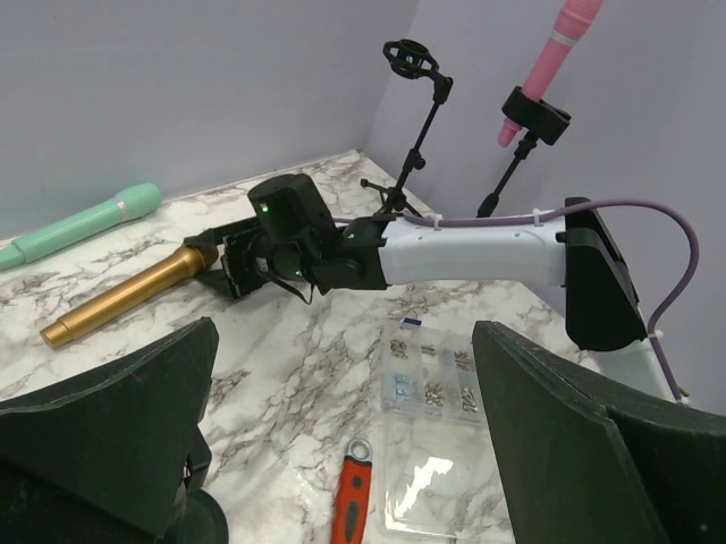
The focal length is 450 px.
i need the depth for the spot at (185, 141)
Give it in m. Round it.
0.68 m or so.
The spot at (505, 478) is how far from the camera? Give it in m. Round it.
About 0.12 m.
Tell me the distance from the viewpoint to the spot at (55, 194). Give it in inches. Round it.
Roughly 23 in from the viewpoint.
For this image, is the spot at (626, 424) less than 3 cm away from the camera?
No
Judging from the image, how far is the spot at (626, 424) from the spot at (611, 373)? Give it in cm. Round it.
Estimated: 45 cm.
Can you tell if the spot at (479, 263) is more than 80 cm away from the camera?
No
